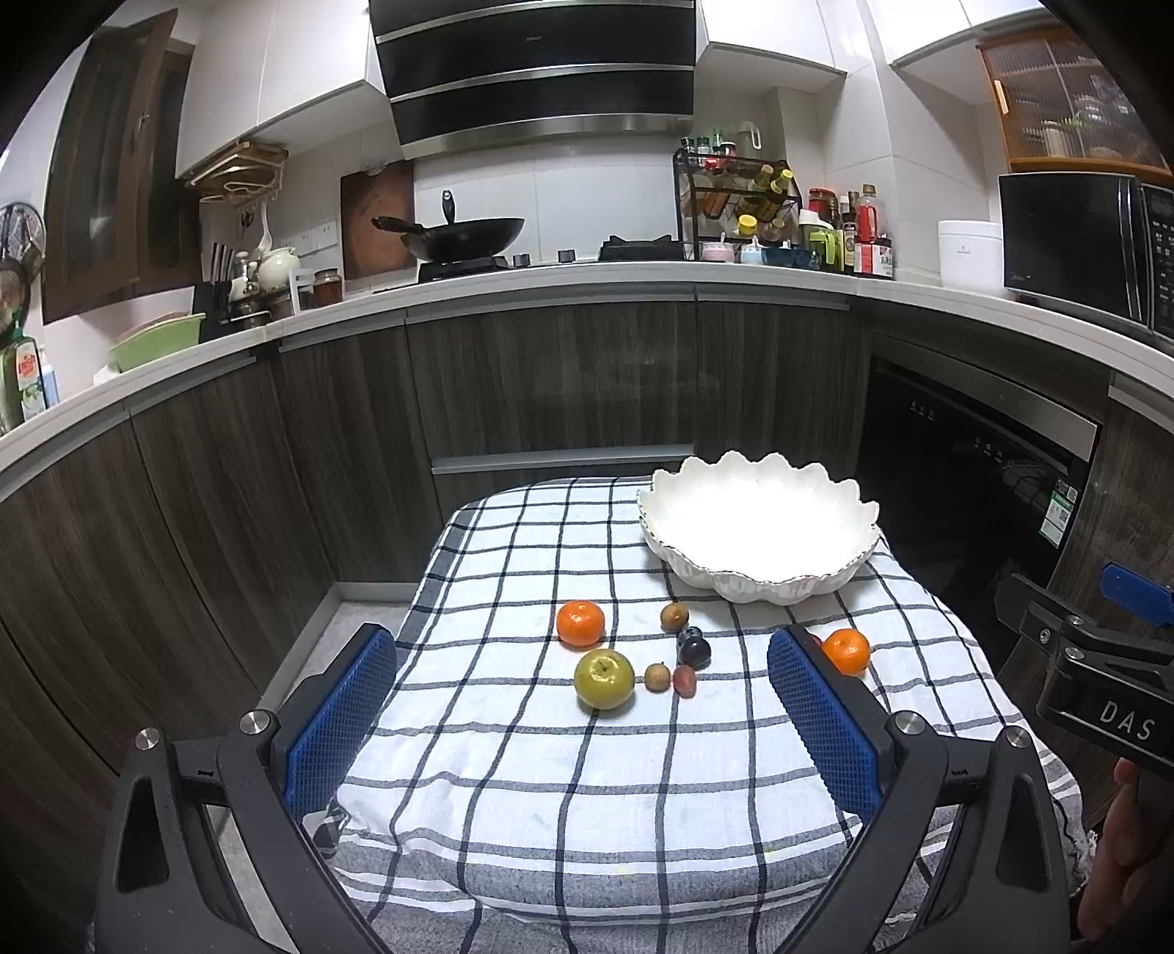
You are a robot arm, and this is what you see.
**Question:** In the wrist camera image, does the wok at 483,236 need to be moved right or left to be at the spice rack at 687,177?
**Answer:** Right.

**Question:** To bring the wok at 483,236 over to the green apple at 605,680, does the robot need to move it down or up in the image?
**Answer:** Down.

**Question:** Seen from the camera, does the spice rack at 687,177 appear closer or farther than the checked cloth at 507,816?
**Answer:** Farther.

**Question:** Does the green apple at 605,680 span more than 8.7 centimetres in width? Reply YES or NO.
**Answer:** NO.

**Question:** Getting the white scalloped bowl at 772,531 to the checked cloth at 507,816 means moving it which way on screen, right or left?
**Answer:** Left.

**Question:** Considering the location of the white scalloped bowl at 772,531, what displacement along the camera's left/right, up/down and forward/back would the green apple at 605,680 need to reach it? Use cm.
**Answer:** 22.1 centimetres to the right; 9.3 centimetres up; 21.7 centimetres forward.

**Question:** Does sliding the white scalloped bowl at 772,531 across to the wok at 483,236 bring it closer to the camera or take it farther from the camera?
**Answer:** Farther.

